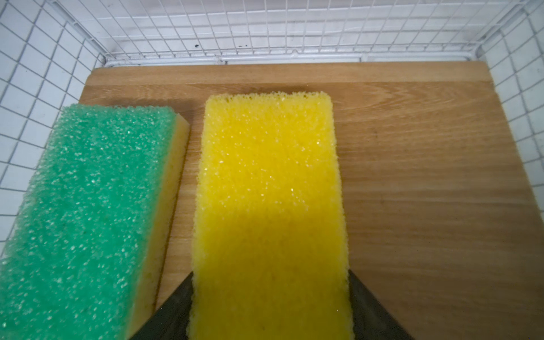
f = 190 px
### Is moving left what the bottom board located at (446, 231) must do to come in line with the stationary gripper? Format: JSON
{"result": true}

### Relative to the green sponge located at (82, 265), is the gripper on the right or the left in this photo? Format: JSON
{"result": "right"}

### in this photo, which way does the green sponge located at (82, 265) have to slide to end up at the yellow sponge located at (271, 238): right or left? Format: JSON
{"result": "right"}

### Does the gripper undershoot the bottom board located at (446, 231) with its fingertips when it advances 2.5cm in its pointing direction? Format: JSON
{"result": false}

